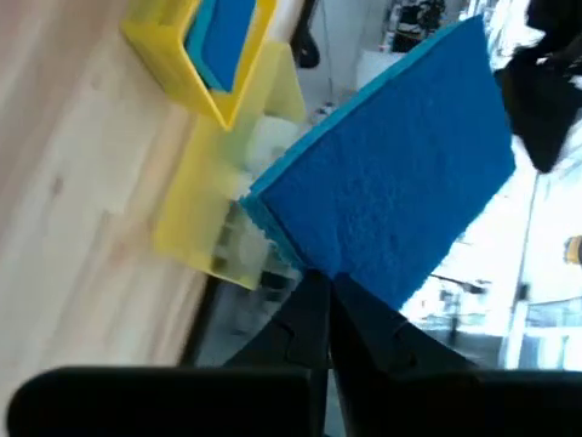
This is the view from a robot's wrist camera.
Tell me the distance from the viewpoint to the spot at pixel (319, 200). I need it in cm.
roughly 10.7 cm
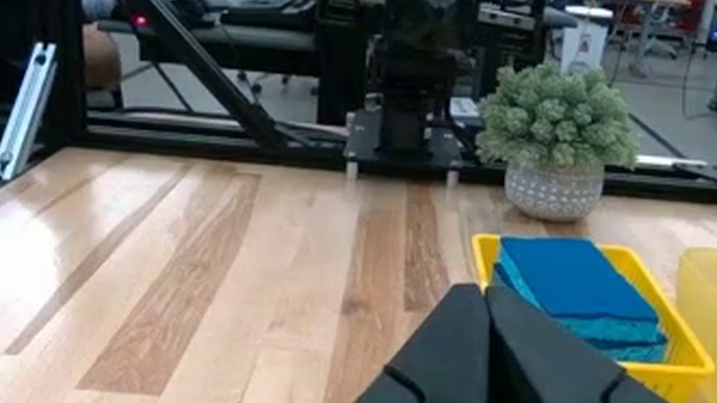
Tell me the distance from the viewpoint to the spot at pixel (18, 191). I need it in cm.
roughly 65.4 cm
